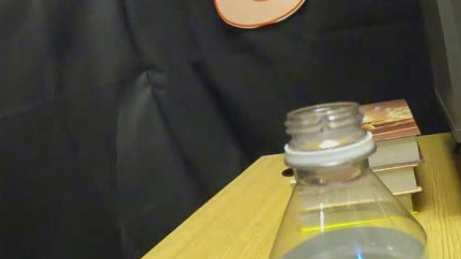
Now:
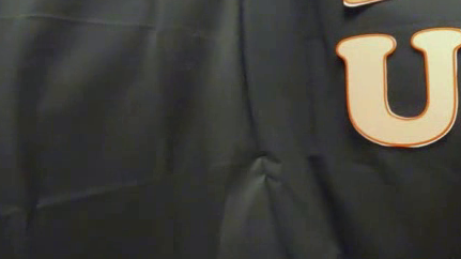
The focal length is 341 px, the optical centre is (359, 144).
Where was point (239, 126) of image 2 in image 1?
[123, 47]
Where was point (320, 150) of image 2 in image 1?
[200, 54]
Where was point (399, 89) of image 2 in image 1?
out of view
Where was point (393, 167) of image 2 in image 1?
[264, 47]
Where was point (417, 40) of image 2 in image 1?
out of view
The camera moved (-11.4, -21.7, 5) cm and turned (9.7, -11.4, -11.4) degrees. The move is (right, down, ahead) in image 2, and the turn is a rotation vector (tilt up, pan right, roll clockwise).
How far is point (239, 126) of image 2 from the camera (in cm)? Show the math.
Same point in image 1: (123, 47)
Lens distortion: too large to triangulate
Depth ≈ 84.4 cm
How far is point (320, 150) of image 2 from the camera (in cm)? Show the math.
Same point in image 1: (200, 54)
Lens distortion: too large to triangulate
Depth ≈ 91.2 cm
